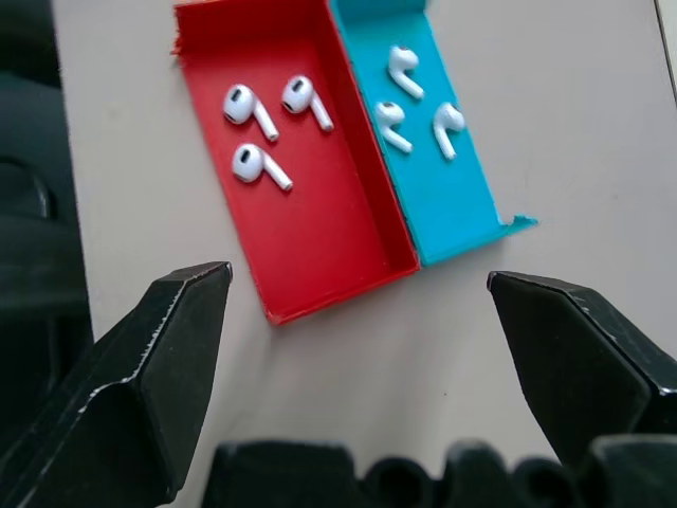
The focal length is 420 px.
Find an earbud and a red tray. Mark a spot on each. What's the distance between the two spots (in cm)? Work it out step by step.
Earbud: pixel (240, 103), depth ≈ 20.4 cm
Red tray: pixel (325, 242), depth ≈ 21.7 cm
Difference in the image plane ≈ 7.9 cm
Depth difference = 21.7 − 20.4 = 1.3 cm
Total distance = √(difference in the image plane² + depth difference²) = √(7.9² + 1.3²) = 8.0 cm
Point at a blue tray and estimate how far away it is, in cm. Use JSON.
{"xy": [445, 196], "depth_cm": 23.7}
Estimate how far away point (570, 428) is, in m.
0.07
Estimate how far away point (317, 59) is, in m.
0.23
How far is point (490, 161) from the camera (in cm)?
24.7
